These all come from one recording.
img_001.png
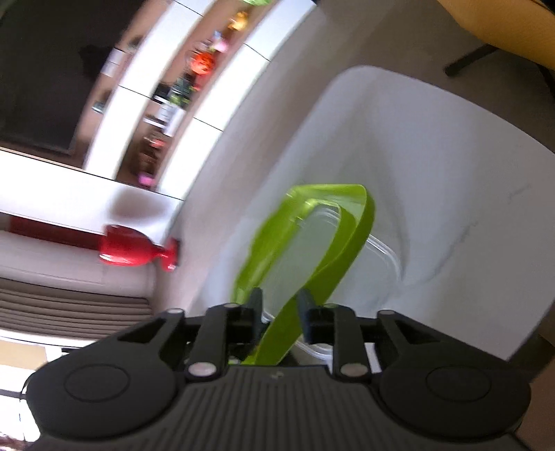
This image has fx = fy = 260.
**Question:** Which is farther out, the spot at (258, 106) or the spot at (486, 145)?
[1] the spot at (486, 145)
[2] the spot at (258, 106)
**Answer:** [2]

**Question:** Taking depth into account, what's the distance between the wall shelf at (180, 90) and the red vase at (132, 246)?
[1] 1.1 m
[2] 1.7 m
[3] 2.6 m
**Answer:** [1]

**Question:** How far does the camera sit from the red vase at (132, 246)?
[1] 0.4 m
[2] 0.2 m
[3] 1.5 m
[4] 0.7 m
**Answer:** [3]

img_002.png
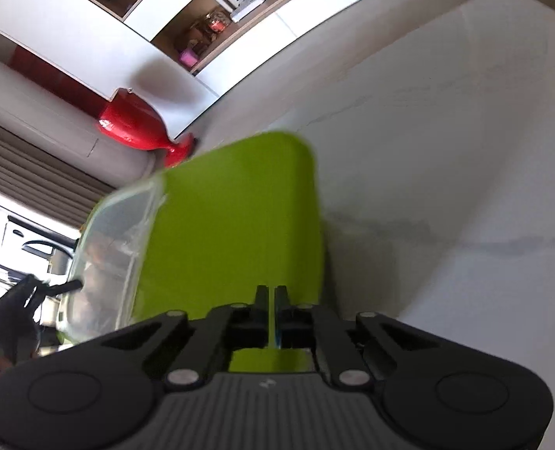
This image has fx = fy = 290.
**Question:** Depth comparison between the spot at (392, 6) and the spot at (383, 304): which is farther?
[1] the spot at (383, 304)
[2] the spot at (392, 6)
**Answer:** [2]

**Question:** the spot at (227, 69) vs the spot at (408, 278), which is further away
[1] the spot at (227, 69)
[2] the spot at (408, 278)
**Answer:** [1]

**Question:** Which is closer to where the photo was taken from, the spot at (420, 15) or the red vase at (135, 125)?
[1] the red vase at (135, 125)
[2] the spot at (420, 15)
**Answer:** [2]

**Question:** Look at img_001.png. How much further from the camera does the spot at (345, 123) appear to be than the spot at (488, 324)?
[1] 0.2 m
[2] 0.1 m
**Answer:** [1]

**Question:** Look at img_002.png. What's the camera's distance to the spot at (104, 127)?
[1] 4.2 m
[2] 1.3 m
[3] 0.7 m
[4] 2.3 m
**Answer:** [2]

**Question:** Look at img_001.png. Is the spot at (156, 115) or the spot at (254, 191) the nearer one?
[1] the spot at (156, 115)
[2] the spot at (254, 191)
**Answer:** [2]

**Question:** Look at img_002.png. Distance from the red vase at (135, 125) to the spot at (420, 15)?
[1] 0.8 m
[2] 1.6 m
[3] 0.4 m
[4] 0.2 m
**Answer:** [2]

